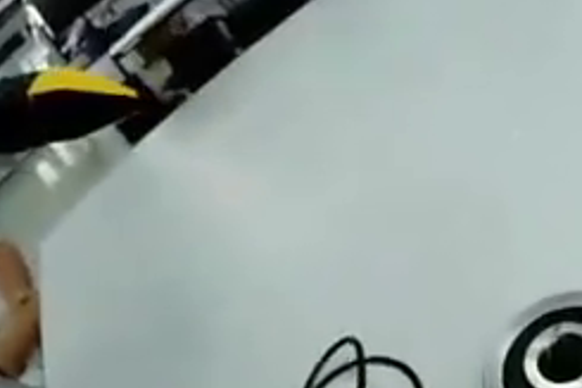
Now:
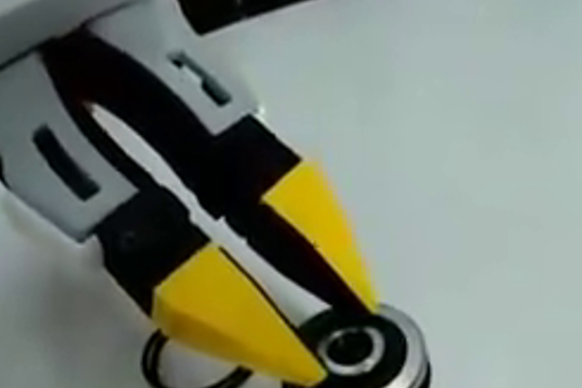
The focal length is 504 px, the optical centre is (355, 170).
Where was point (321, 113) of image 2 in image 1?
[373, 108]
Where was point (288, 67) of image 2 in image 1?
[315, 76]
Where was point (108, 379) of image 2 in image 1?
out of view
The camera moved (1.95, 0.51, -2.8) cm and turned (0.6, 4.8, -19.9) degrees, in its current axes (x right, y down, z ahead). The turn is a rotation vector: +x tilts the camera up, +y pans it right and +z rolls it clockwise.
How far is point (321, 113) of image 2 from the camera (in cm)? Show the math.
In image 1: (373, 108)
Lens distortion: small
With the camera's turn undone = (373, 108) rotated by (-0.6, -4.8, 19.9) degrees = (351, 116)
Shift in x = 351 - 321 = 30 px
Pixels from centre = 351 - 355 = -4 px
Depth = (focal length * move right - pixels from centre * move ahead) / shift = (504 * 1.95 - (-4) * (-2.8)) / 30 = (982.8 - 11.2) / 30 = 971.6 / 30 = 32.4 cm
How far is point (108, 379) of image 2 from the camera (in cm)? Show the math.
In image 1: out of view, so can't triangulate
Depth by eye ≈ 15.8 cm
